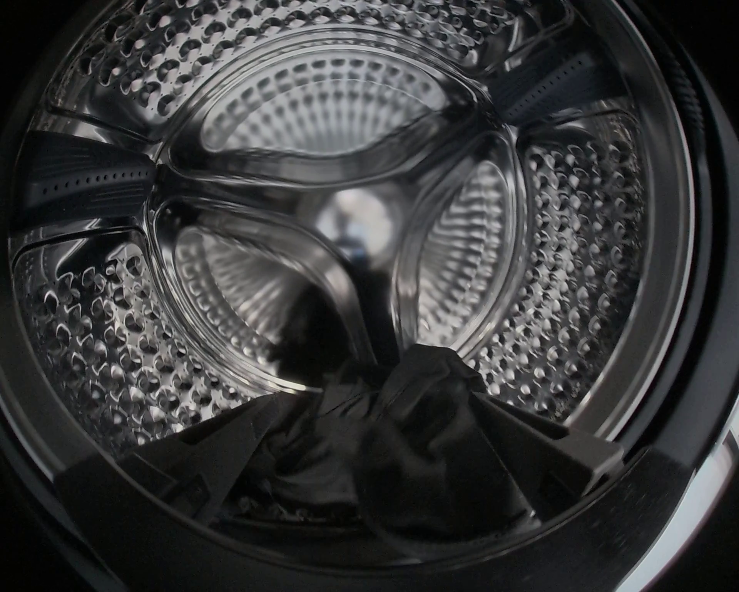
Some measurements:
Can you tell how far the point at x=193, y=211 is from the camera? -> around 0.163 m
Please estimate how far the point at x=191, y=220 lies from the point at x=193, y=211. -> around 0.011 m
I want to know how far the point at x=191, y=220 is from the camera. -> around 0.167 m
